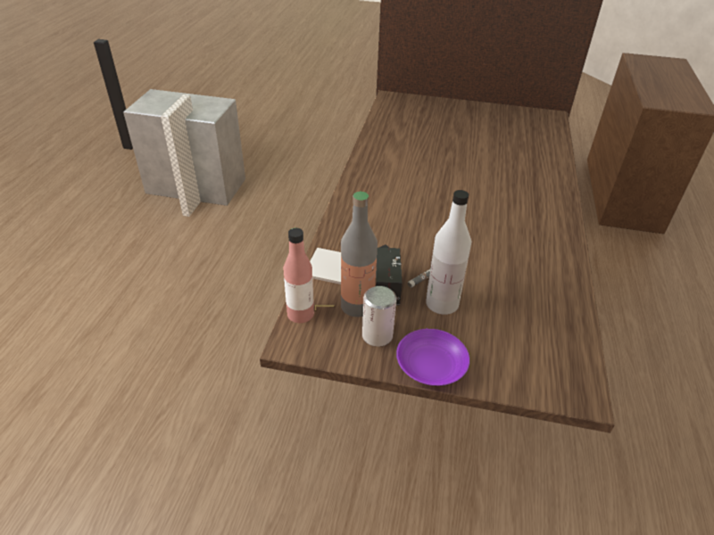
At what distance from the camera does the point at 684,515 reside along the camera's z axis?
5.228ft

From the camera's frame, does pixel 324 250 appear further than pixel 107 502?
No

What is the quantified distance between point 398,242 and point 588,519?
3.114 ft

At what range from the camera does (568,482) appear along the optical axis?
166.0cm

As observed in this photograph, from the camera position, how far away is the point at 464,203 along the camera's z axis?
110.9cm

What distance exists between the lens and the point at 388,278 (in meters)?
1.258

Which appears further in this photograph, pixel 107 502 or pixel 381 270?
pixel 107 502

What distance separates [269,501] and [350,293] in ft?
2.457

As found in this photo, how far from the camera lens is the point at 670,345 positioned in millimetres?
2075

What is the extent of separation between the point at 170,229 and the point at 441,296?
165.5 centimetres

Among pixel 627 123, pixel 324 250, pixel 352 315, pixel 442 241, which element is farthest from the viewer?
pixel 627 123

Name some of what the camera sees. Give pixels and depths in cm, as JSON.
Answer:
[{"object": "bowl", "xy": [433, 357], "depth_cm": 118.0}, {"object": "tile", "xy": [327, 266], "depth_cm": 138.3}, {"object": "bottle", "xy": [358, 259], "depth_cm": 115.4}]

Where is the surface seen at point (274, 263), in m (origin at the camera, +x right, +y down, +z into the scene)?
(-0.347, -0.017, 2.369)

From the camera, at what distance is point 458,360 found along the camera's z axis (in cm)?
116.5

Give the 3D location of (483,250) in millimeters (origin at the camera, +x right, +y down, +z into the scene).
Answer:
(326, -45, 1457)

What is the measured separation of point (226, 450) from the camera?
5.620 feet

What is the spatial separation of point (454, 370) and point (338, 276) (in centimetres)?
36.9

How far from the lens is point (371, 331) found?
3.843 feet
